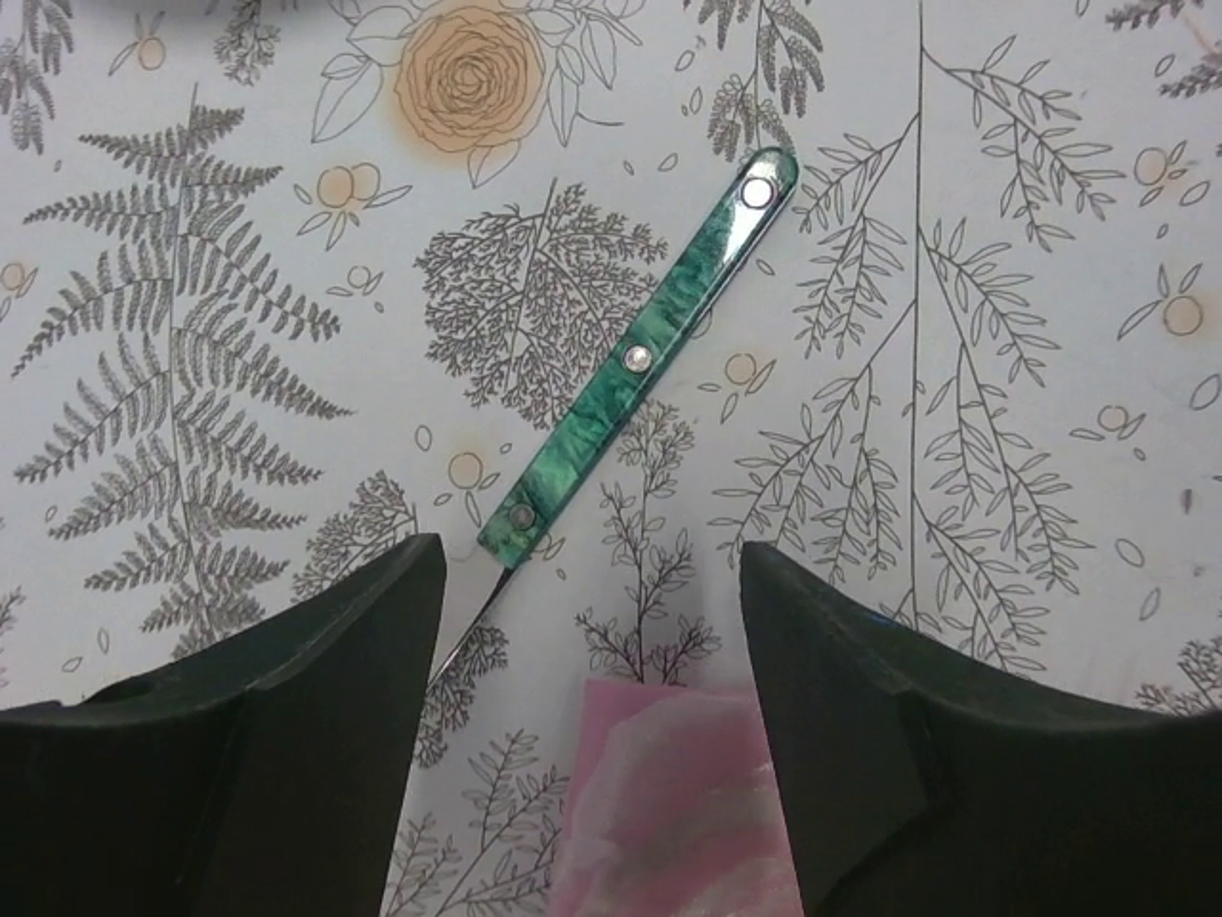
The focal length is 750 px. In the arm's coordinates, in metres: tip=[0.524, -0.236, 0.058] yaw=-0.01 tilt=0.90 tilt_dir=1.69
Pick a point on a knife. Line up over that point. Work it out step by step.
Knife: at (757, 195)
Going straight down, the gripper lands at: (614, 540)
Error right in the image ~ 0.034 m
Error up in the image ~ 0.081 m
Image right, in the arm's axes = (cos(yaw), sin(yaw)) = (cos(-0.01), sin(-0.01)) = (1.000, -0.010)
Image up, in the arm's axes = (-sin(yaw), cos(yaw)) = (0.010, 1.000)
Move = error right * image right + error up * image up = 0.034 * (1.000, -0.010) + 0.081 * (0.010, 1.000) = (0.035, 0.081) m
Target = tip + move = (0.524, -0.236) + (0.035, 0.081) = (0.559, -0.155) m
Distance to move = sqrt(0.035**2 + 0.081**2) = 0.088 m
Already lined up (within 0.02 m)? 0.088 >= 0.02, so no
